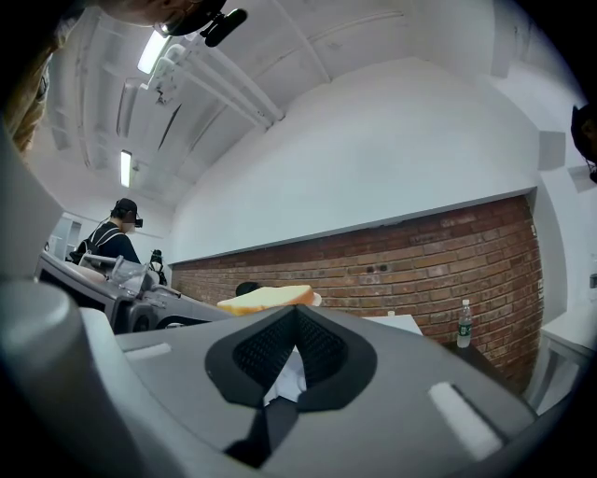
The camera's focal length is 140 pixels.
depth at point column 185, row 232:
2246 millimetres
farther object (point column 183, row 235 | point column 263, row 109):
point column 183, row 235
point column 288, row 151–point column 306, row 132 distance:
227 millimetres
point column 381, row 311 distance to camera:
624 millimetres
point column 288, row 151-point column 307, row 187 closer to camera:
point column 307, row 187
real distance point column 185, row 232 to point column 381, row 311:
3078 millimetres
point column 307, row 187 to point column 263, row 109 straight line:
1249 millimetres
